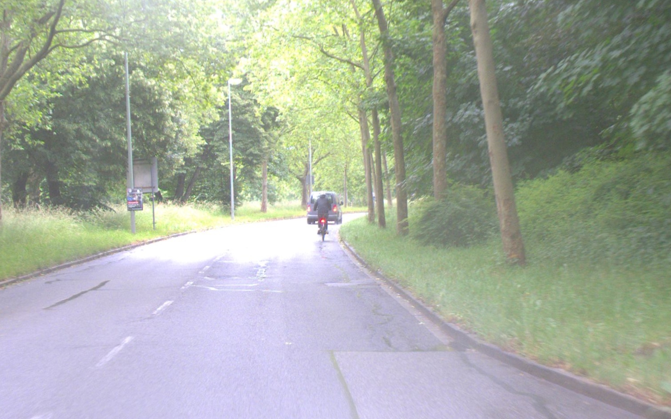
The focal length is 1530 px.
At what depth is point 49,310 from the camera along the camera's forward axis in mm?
22532

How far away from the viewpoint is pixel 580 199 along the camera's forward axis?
97.9 feet

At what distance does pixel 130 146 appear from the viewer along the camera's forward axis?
64.6 metres

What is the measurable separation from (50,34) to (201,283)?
69.6 ft

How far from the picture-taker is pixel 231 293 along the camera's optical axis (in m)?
25.4

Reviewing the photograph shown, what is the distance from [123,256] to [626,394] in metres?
35.1

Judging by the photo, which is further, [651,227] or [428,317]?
[651,227]

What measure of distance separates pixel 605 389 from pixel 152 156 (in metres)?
59.7

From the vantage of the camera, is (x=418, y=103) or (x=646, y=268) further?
(x=418, y=103)

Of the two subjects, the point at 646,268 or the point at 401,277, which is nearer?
the point at 646,268

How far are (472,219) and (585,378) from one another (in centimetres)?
2042

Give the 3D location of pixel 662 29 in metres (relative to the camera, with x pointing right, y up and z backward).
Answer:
(4.47, 2.45, -20.98)

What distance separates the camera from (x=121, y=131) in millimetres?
63390

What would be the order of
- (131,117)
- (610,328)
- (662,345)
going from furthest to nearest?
(131,117), (610,328), (662,345)

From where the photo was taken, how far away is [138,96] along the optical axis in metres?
65.4

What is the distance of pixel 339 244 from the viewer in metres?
53.1

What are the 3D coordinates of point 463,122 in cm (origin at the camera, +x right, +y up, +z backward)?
(341, 231, -4098)

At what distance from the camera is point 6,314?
2193cm

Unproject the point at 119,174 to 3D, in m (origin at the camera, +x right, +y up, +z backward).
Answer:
(-9.01, 1.46, -63.64)

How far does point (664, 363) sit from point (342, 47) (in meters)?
44.8

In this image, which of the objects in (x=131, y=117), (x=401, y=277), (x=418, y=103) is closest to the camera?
(x=401, y=277)

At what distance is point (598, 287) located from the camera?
59.9 feet

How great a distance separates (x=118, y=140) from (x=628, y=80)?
4668 cm
